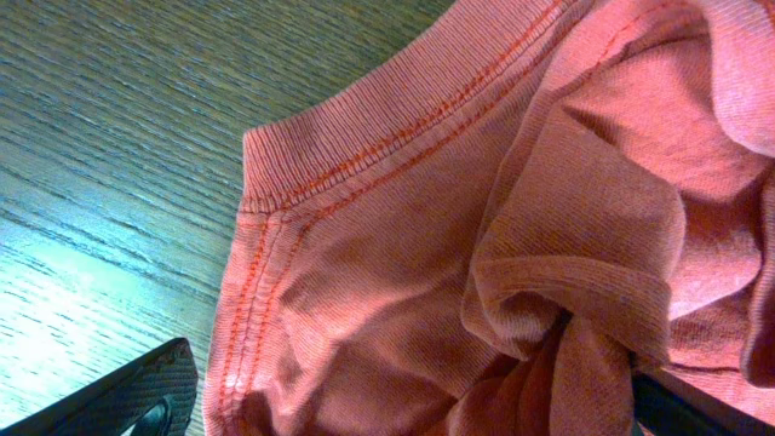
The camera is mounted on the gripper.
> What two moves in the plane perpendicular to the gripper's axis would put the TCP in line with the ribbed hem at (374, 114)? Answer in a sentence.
It's 0.003 m left and 0.052 m up in the gripper's frame.
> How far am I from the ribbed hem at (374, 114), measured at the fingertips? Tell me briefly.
The gap is 0.061 m.
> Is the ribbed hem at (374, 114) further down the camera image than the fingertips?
No.
